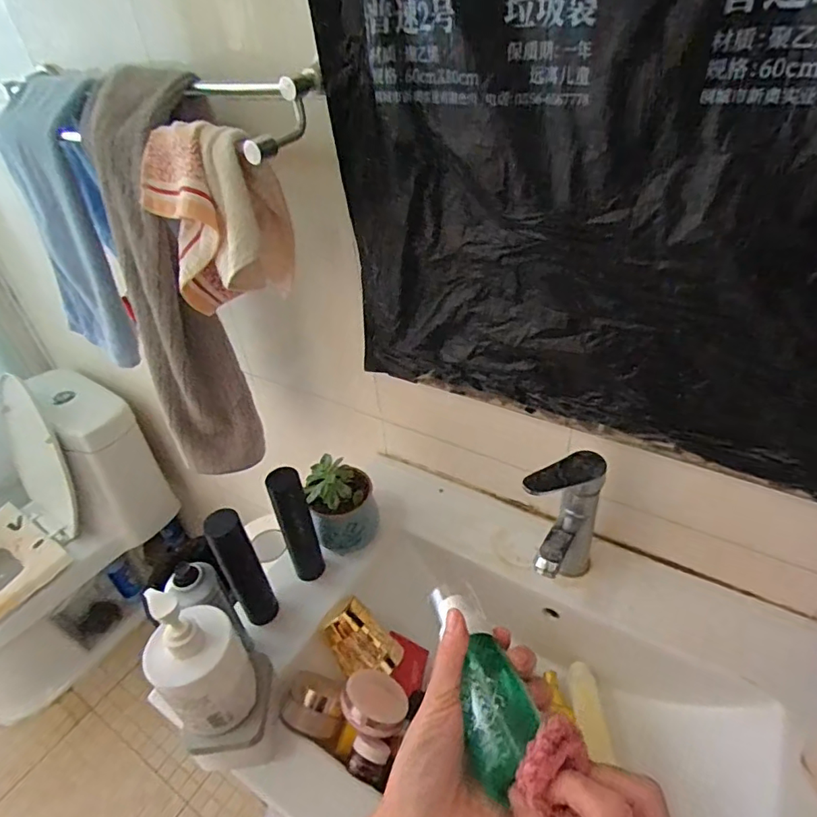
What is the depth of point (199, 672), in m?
0.47
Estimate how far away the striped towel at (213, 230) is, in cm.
60.0
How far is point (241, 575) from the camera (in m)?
0.62
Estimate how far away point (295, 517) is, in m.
0.67
